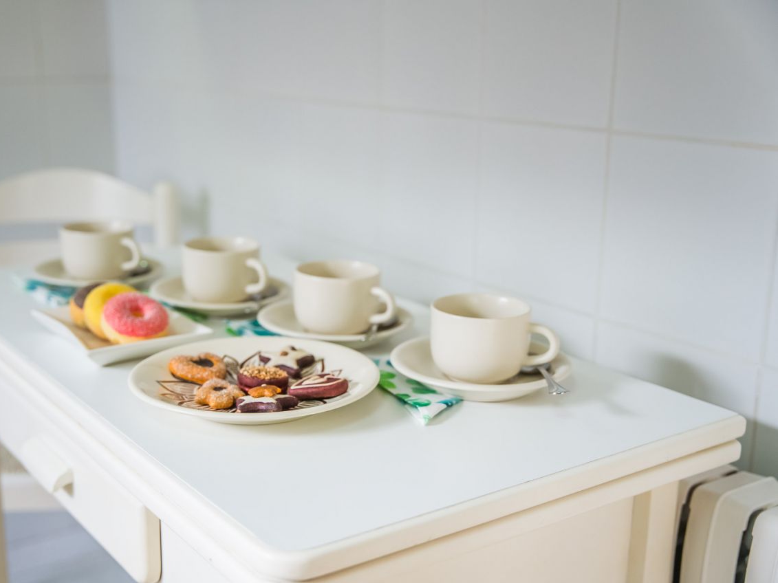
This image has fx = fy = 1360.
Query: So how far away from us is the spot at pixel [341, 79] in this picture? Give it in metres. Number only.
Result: 1.7
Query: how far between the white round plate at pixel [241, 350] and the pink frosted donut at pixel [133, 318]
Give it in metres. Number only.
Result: 0.1
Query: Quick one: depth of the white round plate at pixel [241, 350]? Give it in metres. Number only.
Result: 1.3
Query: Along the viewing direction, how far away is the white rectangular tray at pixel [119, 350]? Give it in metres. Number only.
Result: 1.3
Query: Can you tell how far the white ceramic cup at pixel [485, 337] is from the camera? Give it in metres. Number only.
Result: 1.2
